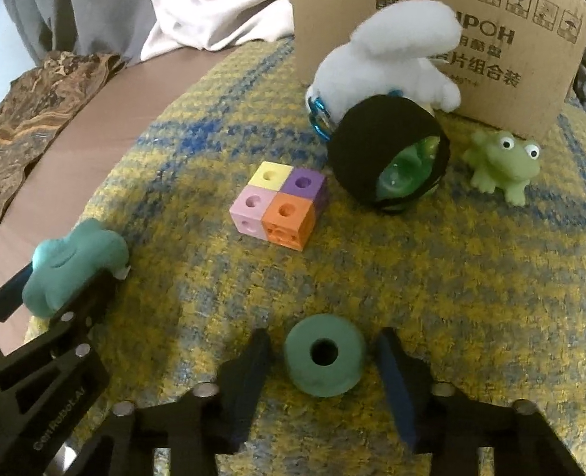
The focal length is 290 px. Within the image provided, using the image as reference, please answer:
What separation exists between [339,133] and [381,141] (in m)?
0.023

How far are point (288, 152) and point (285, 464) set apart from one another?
183 mm

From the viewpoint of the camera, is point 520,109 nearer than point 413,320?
No

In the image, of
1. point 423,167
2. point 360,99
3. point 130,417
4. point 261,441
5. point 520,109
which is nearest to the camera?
point 130,417

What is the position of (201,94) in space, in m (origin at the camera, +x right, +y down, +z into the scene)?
(-0.101, -0.156, 0.274)

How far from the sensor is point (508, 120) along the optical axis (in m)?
0.177

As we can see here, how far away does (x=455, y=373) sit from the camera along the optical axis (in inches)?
4.03

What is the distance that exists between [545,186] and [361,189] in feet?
0.530

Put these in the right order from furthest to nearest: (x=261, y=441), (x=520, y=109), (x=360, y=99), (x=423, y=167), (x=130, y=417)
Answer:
1. (x=520, y=109)
2. (x=360, y=99)
3. (x=423, y=167)
4. (x=261, y=441)
5. (x=130, y=417)

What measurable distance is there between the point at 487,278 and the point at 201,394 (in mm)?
142

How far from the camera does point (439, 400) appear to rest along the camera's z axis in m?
0.064

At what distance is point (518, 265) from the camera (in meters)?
0.125

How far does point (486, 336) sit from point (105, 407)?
0.201 metres

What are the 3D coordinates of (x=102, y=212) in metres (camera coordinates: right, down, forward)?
(-0.152, -0.023, 0.193)

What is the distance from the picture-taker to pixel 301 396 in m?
0.108

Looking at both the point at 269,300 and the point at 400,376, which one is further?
the point at 269,300

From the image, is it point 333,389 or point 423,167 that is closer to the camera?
point 333,389

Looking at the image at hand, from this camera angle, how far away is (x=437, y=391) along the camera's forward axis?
68 millimetres

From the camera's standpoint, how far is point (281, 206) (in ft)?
0.468

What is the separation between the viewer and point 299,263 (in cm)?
14.4

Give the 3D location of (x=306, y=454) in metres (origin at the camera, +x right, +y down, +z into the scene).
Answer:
(0.003, 0.088, 0.094)

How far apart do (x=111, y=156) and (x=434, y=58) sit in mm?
305

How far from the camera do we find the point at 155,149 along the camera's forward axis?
0.738ft
